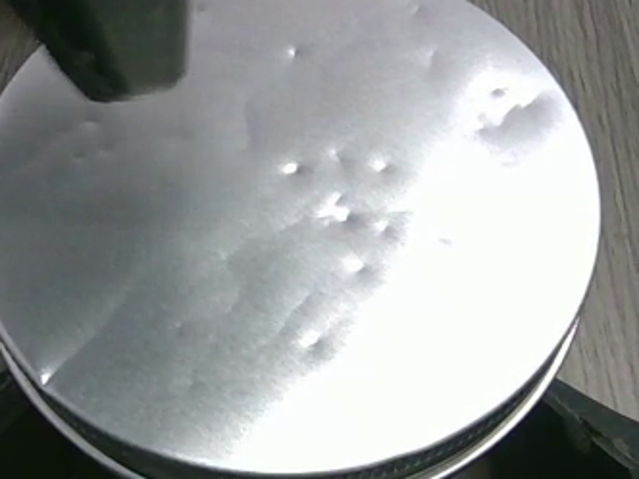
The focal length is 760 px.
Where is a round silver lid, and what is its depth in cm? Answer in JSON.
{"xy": [285, 272], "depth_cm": 9.0}
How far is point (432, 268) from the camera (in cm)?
9.1
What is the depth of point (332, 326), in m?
0.09
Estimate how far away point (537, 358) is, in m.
0.09
